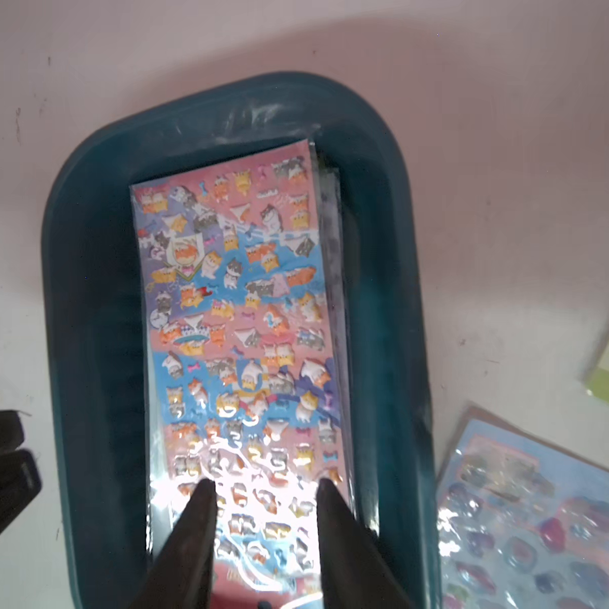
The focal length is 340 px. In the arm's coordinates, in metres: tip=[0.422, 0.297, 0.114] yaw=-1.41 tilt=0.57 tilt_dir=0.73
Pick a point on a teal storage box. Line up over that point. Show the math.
Teal storage box: at (76, 295)
Spot straight below the gripper: (316, 416)
Offset right in the image: about -0.119 m
Offset up in the image: about 0.055 m
Image right, in the arm's axes = (cos(yaw), sin(yaw)) = (cos(-1.41), sin(-1.41)) = (0.160, -0.987)
Image up, in the arm's axes = (-sin(yaw), cos(yaw)) = (0.987, 0.160)
Move = offset right * image right + offset up * image up = -0.119 * (0.160, -0.987) + 0.055 * (0.987, 0.160) = (0.035, 0.126) m
Target = tip + move = (0.422, 0.297) + (0.035, 0.126) = (0.457, 0.423) m
Length of the move = sqrt(0.035^2 + 0.126^2) = 0.131 m
Lined up before moving (within 0.02 m)? 0.131 >= 0.02, so no
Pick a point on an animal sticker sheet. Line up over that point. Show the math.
Animal sticker sheet: at (240, 316)
Spot straight below the gripper: (316, 416)
Offset right in the image: about -0.039 m
Offset up in the image: about 0.046 m
Image right, in the arm's axes = (cos(yaw), sin(yaw)) = (cos(-1.41), sin(-1.41)) = (0.160, -0.987)
Image up, in the arm's axes = (-sin(yaw), cos(yaw)) = (0.987, 0.160)
Move = offset right * image right + offset up * image up = -0.039 * (0.160, -0.987) + 0.046 * (0.987, 0.160) = (0.039, 0.046) m
Target = tip + move = (0.422, 0.297) + (0.039, 0.046) = (0.461, 0.343) m
Length of the move = sqrt(0.039^2 + 0.046^2) = 0.060 m
Lined up before moving (within 0.02 m)? 0.060 >= 0.02, so no
